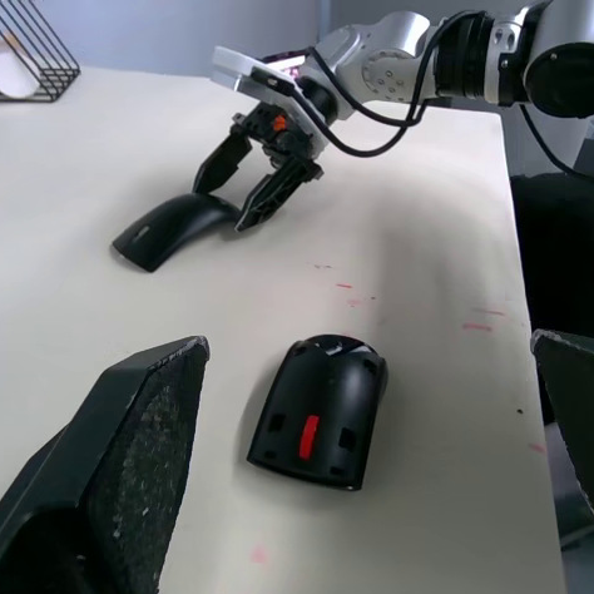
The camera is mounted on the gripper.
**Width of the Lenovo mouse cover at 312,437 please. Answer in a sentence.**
Side to side, the width of the Lenovo mouse cover at 312,437 is about 0.056 m.

